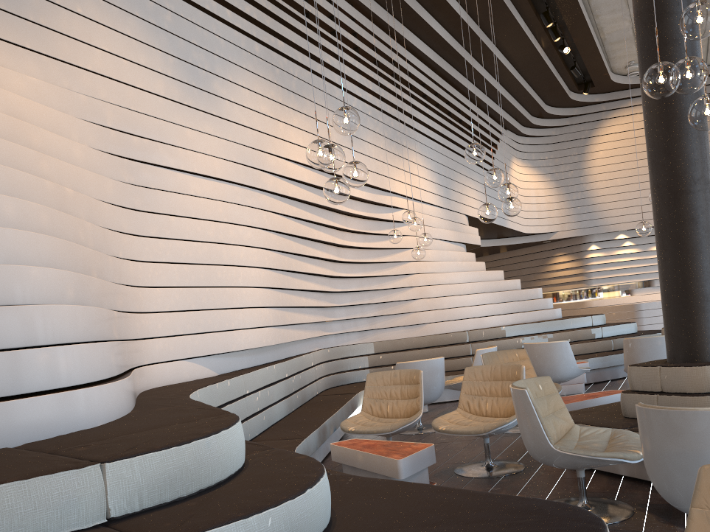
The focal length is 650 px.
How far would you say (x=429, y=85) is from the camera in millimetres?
10873

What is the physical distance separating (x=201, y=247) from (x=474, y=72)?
834cm

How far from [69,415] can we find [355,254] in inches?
241

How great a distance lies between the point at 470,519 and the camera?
2.01 metres

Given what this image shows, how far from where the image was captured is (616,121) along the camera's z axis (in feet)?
52.7

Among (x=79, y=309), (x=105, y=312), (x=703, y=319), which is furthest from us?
(x=703, y=319)

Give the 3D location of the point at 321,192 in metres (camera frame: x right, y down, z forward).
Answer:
(-0.36, -0.79, 7.25)

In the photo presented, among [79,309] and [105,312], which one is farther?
[105,312]

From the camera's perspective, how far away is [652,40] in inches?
175

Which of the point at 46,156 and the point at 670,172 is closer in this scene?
the point at 46,156

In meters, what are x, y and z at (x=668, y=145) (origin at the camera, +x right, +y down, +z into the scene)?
(2.05, -0.78, 4.36)

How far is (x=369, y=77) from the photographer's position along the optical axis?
8.71 metres

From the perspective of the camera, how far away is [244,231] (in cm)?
574

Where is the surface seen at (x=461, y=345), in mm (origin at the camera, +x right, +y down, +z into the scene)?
(1524, 1131, 9204)

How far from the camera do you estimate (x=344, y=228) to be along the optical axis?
26.0 ft

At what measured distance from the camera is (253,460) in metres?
2.42

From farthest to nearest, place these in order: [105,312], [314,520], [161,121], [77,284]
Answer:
[161,121], [105,312], [77,284], [314,520]

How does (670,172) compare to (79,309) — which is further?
(670,172)

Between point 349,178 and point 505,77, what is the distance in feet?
32.4

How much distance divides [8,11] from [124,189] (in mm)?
1185

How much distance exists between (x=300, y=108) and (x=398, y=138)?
2.61 meters

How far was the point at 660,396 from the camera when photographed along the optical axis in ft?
13.8

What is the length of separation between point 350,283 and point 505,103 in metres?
7.30
